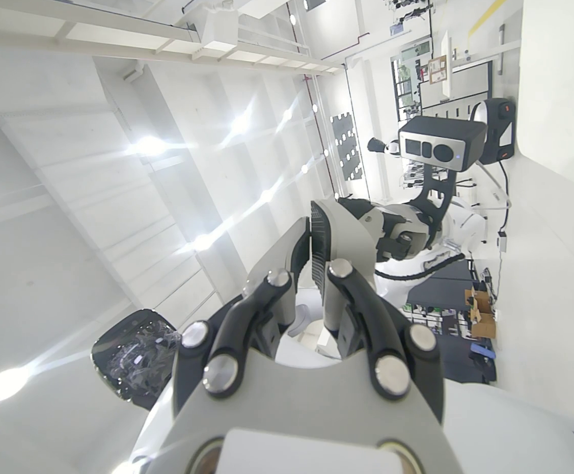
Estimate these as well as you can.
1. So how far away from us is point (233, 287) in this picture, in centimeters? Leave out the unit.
587.8
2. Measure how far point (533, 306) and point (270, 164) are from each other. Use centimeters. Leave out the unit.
558.7
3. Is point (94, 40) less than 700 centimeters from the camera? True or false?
True
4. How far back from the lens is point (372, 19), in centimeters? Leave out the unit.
518.7
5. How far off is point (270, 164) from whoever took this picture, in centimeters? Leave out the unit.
606.4
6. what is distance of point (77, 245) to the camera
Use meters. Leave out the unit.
3.845
